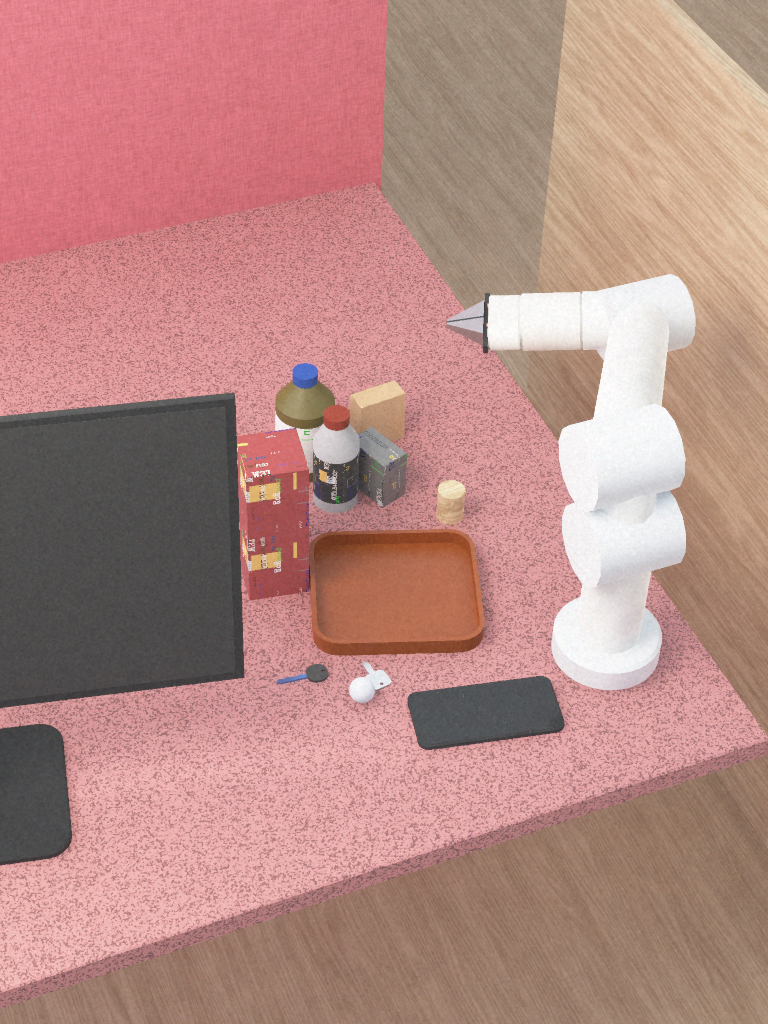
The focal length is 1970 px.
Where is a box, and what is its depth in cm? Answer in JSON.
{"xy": [379, 410], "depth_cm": 235.7}
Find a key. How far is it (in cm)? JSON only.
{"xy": [377, 677], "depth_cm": 212.6}
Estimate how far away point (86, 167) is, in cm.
259.3
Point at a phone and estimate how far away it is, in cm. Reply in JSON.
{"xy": [485, 712], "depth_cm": 208.8}
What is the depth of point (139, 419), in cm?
167.9
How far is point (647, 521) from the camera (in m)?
2.00
